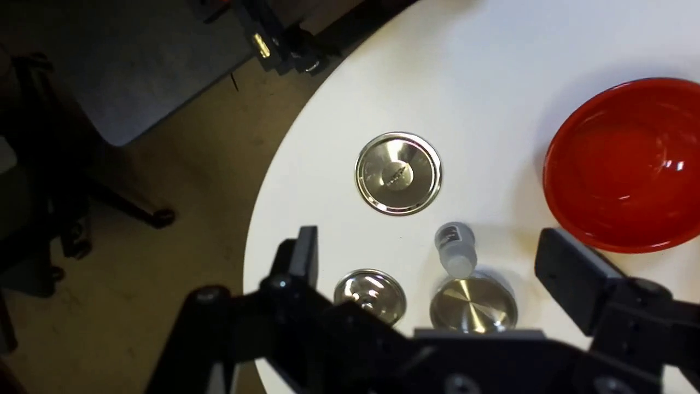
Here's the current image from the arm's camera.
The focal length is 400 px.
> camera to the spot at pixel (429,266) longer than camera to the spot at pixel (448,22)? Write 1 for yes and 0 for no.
1
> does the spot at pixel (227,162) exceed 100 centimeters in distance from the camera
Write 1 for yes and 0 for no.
1
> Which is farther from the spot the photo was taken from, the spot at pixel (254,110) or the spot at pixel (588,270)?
spot at pixel (254,110)
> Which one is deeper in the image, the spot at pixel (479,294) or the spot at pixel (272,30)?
spot at pixel (479,294)
